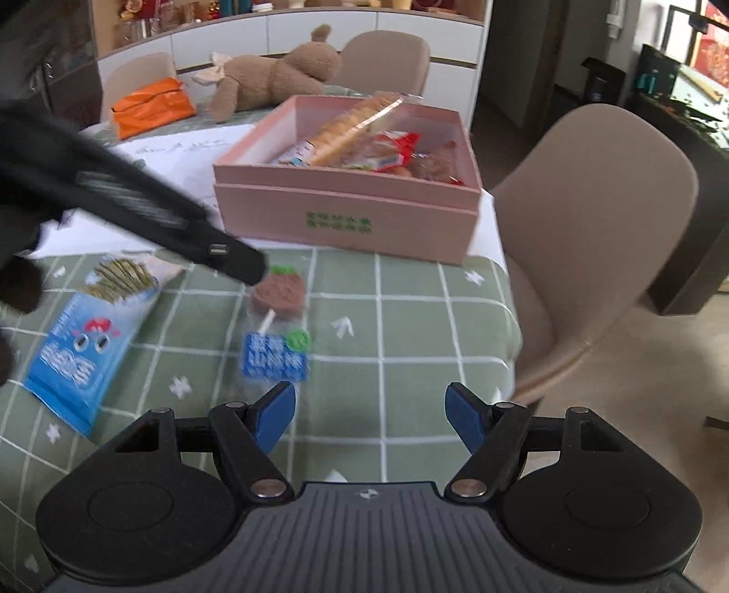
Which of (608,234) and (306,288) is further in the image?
(608,234)

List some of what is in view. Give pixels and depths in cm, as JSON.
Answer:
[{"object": "blue snack bag", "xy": [87, 338], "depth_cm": 17.0}, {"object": "lollipop", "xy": [280, 292], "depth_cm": 21.2}, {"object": "orange pouch", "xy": [153, 107], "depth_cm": 43.0}]

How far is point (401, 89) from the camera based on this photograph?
72.3 centimetres

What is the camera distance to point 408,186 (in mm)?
209

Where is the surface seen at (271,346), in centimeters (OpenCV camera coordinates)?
(-5.6, 2.2, 18.9)

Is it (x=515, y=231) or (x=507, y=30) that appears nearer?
(x=515, y=231)

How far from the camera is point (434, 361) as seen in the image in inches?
7.82

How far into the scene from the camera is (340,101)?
0.334 m

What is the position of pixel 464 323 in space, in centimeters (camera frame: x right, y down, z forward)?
(6.3, 1.0, 21.8)

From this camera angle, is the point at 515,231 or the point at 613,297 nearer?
the point at 613,297

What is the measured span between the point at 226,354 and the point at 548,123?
2260mm

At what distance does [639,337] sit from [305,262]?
1.634 metres

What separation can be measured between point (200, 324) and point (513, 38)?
3.375 metres

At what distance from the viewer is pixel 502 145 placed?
2270mm

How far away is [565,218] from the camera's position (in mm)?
565

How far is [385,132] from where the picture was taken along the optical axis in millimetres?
304

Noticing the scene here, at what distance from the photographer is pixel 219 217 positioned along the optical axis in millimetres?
279

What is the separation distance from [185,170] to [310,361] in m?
0.307
